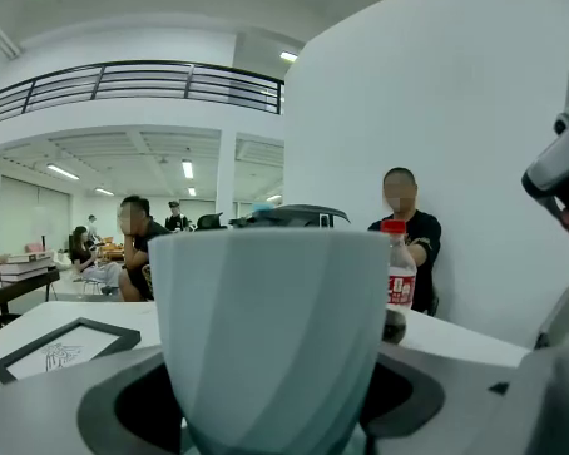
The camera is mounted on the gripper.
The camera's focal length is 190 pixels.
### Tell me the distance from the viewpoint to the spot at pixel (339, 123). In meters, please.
Around 1.752 meters.

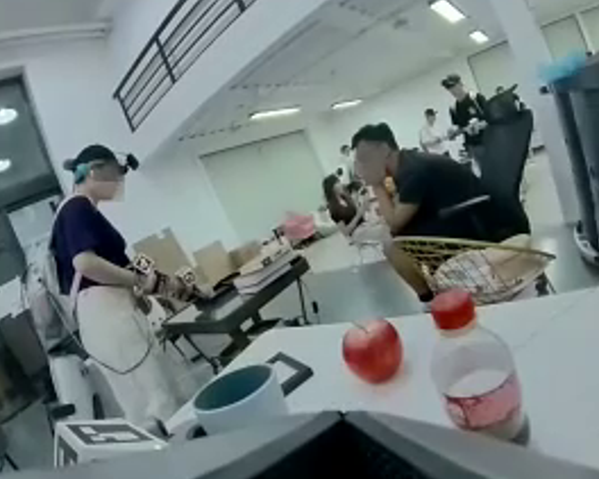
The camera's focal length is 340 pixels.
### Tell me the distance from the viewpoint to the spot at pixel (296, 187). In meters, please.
Around 7.306 meters.

